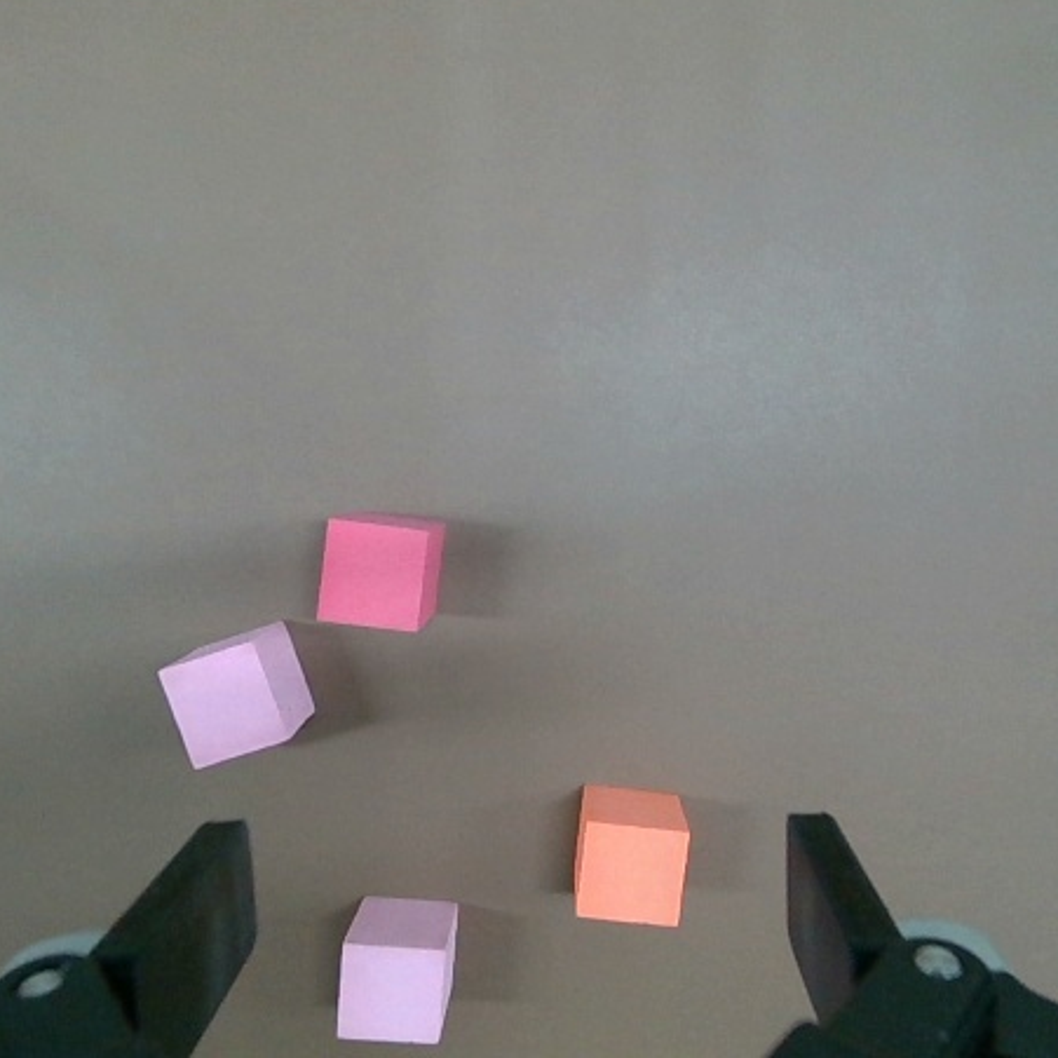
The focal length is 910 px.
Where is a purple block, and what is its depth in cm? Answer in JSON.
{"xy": [402, 941], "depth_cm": 55.0}
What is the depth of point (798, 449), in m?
0.575
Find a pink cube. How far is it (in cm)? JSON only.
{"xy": [240, 695], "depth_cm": 52.7}
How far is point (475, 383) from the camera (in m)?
0.574
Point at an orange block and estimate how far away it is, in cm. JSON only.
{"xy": [632, 833], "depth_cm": 53.7}
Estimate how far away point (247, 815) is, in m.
0.596
